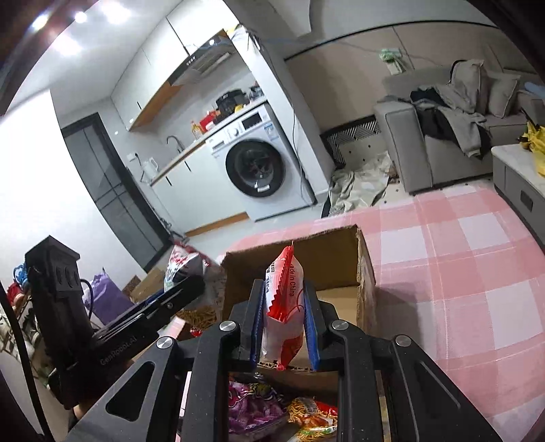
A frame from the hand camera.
Need depth of the pink checked table near (460, 272) from the camera.
a: 0.229 meters
b: 0.491 meters
a
What is the Euclidean distance between the pink checked table near (460, 272) and the spot at (260, 218)?
a: 0.954 meters
b: 1.995 meters
c: 0.660 meters
d: 1.380 meters
b
Pick the nearer of the spot at (462, 230) and the spot at (346, 342).
a: the spot at (346, 342)
b: the spot at (462, 230)
a
Quick one: the spot at (422, 94) or the spot at (390, 228), which is farther out from the camera?
a: the spot at (422, 94)
b: the spot at (390, 228)
a
Find which of the spot at (260, 218) and the spot at (292, 352) lies farther from the camera.
a: the spot at (292, 352)
b: the spot at (260, 218)
b
What is the depth value of the spot at (437, 170)?
a: 0.236 meters
b: 0.390 meters
c: 1.072 meters
d: 0.647 meters
c
